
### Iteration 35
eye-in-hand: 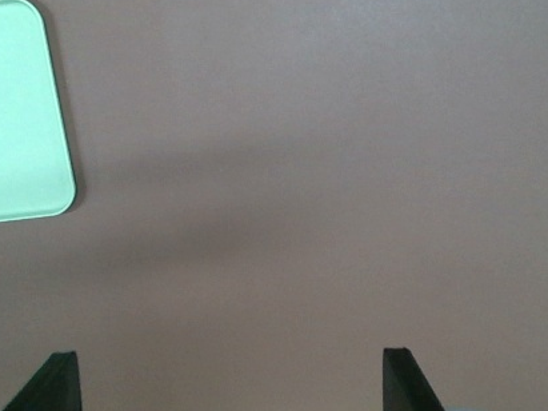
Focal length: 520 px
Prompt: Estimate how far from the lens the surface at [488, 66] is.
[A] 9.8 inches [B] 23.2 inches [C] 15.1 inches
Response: B


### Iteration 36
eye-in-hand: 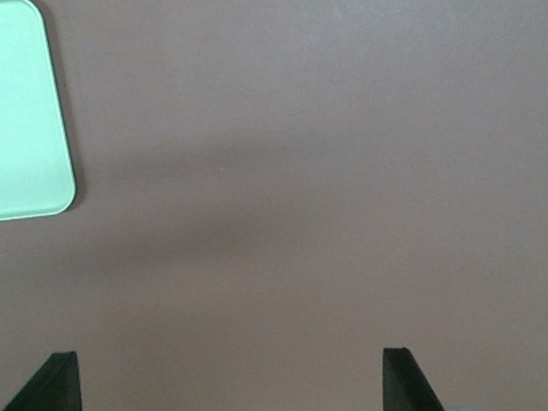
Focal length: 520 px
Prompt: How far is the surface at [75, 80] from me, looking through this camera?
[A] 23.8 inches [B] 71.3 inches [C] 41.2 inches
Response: A

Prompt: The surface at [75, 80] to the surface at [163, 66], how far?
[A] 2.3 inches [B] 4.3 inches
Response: B


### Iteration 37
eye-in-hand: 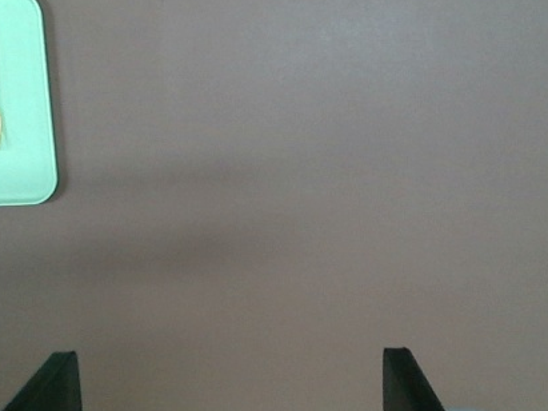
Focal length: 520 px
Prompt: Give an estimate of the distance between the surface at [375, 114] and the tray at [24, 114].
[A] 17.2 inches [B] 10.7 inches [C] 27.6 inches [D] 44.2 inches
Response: A

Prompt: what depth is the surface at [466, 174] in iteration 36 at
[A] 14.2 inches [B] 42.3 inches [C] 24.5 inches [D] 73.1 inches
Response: C

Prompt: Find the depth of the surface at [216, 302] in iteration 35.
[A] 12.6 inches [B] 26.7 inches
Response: B

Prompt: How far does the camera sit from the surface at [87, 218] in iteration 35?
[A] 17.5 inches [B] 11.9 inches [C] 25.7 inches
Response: C

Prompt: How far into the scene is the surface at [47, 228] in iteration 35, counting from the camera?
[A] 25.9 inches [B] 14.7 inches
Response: A

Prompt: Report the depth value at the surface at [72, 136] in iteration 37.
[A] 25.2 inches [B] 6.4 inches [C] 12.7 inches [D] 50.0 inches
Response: A

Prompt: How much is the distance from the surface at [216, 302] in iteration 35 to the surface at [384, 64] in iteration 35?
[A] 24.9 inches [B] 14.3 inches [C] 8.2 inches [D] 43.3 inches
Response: B

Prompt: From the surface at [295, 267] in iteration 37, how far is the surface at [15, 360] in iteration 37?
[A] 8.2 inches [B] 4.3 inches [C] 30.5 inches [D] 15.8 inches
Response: D

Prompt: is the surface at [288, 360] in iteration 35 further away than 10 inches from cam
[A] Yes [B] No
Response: A

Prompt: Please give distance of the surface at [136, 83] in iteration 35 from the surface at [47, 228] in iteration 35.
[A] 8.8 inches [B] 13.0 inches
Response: A

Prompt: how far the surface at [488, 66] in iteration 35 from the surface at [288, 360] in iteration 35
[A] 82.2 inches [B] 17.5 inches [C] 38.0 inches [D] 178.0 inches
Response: B

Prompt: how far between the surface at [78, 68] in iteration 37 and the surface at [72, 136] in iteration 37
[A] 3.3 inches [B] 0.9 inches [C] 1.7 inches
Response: A

